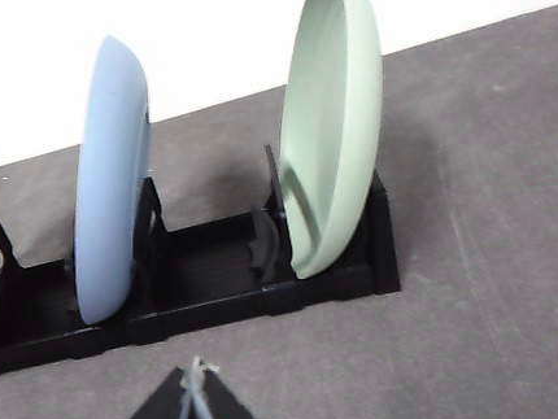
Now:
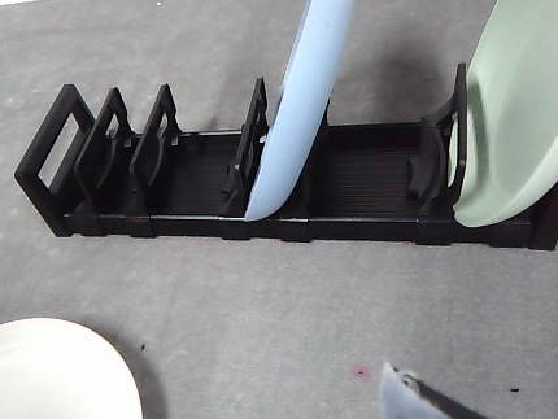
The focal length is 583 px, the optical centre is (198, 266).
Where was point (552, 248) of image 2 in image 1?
[399, 288]
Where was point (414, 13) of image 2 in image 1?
[236, 142]
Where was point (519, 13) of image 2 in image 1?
[308, 97]
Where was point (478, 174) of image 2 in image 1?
[311, 240]
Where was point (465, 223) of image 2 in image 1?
[302, 277]
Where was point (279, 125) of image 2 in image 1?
[85, 192]
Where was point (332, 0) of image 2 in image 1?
[115, 73]
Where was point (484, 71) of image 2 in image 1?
[294, 156]
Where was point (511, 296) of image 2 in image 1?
[376, 340]
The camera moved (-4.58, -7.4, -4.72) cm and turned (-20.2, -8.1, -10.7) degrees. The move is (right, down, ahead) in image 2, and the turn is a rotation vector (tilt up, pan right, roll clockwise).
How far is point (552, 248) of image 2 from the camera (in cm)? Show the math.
Match in image 1: (399, 288)
Lens distortion: small
Corrected for the turn = (399, 288) rotated by (20.2, 8.1, 10.7) degrees = (519, 122)
Parallax in y = 122 - 248 = -126 px
Pixels from centre = 122 - 266 = -144 px
Depth = (focal length * move down - pixels from centre * move ahead) / parallax = (583 * (-7.4) - (-144) * (-4.72)) / (-126) = (-4314.2 - 679.68) / (-126) = -4993.88 / (-126) = 39.6 cm
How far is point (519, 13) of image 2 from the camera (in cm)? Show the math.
Match in image 1: (308, 97)
Lens distortion: small
Corrected for the turn = (308, 97) rotated by (20.2, 8.1, 10.7) degrees = (486, -137)
Parallax in y = -137 - 13 = -150 px
Pixels from centre = -137 - 266 = -403 px
Depth = (focal length * move down - pixels from centre * move ahead) / parallax = (583 * (-7.4) - (-403) * (-4.72)) / (-150) = (-4314.2 - 1902.16) / (-150) = -6216.36 / (-150) = 41.4 cm
